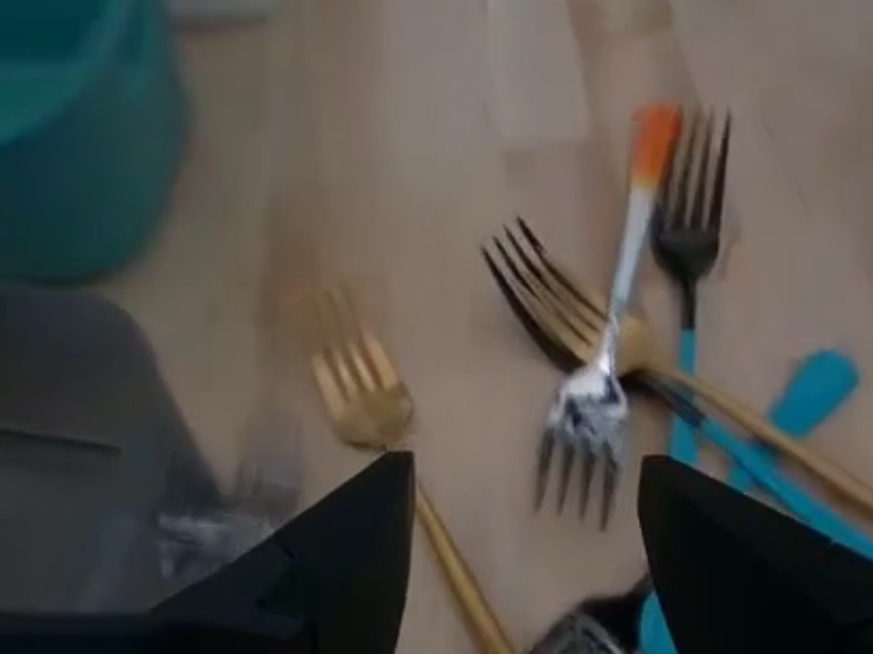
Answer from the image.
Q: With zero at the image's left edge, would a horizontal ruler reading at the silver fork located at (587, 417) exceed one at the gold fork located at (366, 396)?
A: yes
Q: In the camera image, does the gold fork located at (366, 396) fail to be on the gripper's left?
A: no
